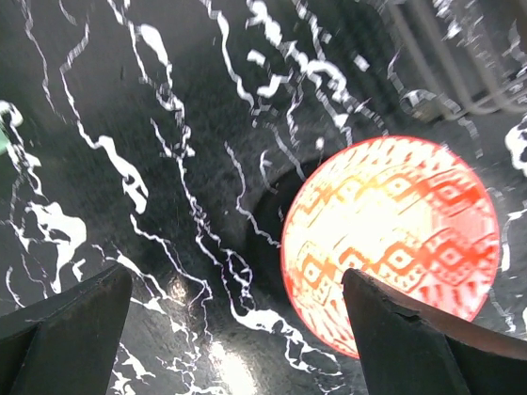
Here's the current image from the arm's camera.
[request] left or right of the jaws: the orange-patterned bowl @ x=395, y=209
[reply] Right
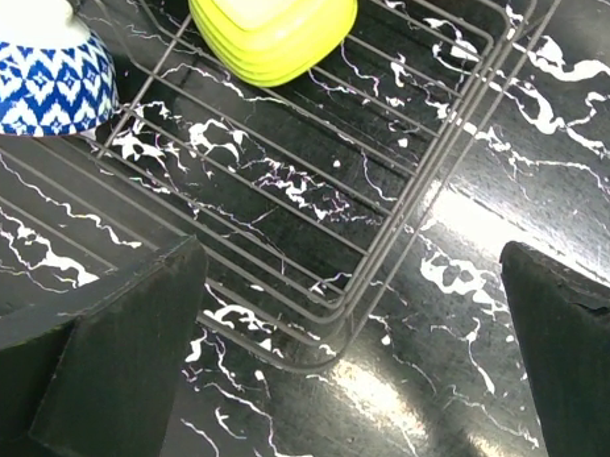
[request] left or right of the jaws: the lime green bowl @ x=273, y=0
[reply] Left
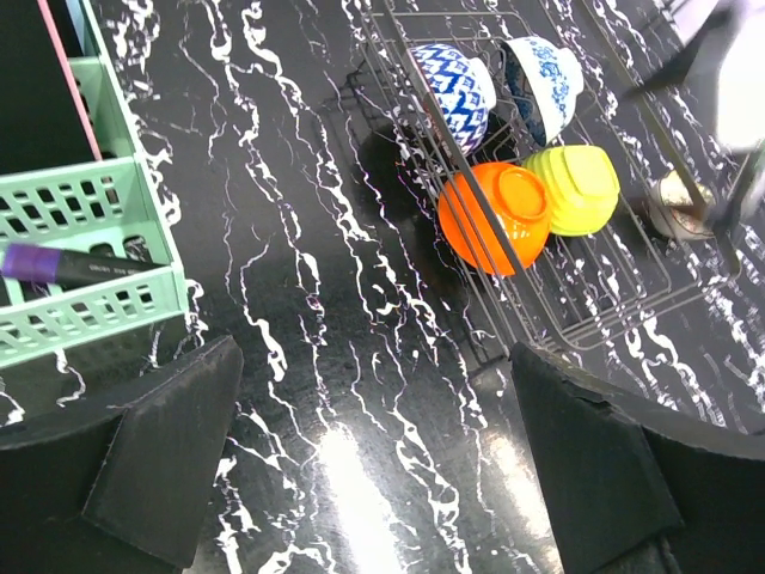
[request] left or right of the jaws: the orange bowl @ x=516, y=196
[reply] Right
